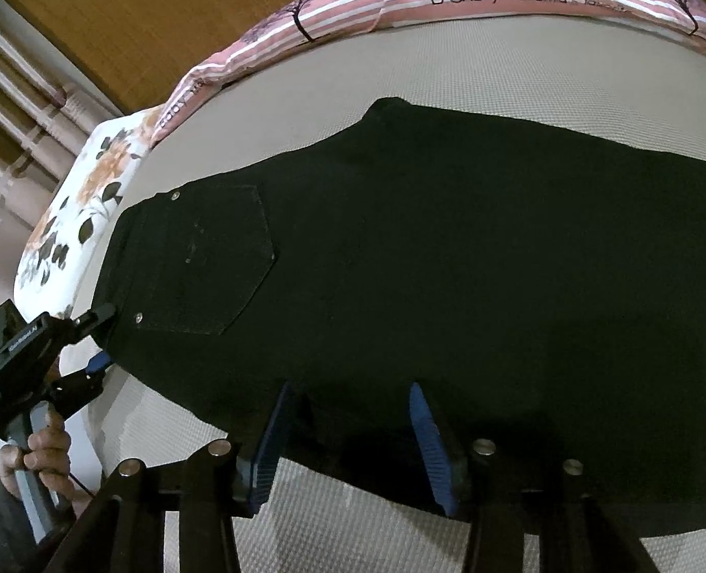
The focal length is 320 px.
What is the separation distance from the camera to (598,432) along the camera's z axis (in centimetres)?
8.7

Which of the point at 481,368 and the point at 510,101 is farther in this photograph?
the point at 510,101

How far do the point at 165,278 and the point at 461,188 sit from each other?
0.729 feet

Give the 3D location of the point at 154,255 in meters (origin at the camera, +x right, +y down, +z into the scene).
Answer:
(-0.173, -0.030, 0.237)

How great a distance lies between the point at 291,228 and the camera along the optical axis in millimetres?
193

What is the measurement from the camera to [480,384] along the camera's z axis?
117 millimetres

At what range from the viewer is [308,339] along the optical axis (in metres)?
0.158

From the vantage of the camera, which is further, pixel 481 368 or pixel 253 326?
pixel 253 326

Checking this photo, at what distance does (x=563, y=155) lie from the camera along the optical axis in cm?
14.3

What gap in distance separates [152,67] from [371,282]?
96.9 cm

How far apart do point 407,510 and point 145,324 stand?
0.227 meters

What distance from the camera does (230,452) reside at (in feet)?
0.231

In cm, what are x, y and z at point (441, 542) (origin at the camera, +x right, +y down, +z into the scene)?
(3.9, 11.0, 9.9)

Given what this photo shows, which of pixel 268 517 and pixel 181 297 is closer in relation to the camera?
pixel 268 517

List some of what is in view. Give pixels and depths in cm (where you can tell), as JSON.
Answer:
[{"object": "floral pillow", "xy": [78, 204]}, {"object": "pink striped pillow", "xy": [453, 4]}, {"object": "beige textured mattress", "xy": [377, 562], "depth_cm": 10.3}, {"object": "back pocket", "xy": [217, 261], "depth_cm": 20.5}]

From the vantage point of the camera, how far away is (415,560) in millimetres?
98

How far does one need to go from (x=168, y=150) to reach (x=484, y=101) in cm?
52.3

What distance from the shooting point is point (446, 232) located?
15.1 centimetres
